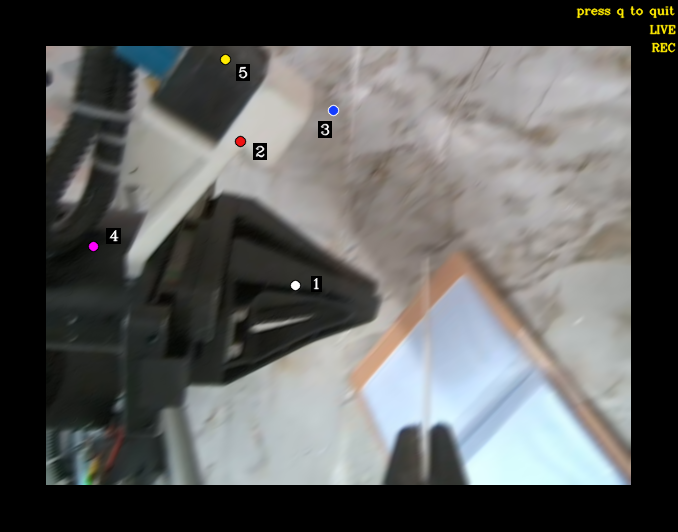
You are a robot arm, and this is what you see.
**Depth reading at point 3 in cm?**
41.1 cm

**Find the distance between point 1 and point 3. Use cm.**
24.2 cm

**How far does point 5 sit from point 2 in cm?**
2.7 cm

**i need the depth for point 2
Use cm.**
16.8 cm

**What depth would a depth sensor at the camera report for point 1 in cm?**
21.1 cm

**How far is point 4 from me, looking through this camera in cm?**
19.5 cm

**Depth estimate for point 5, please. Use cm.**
15.2 cm

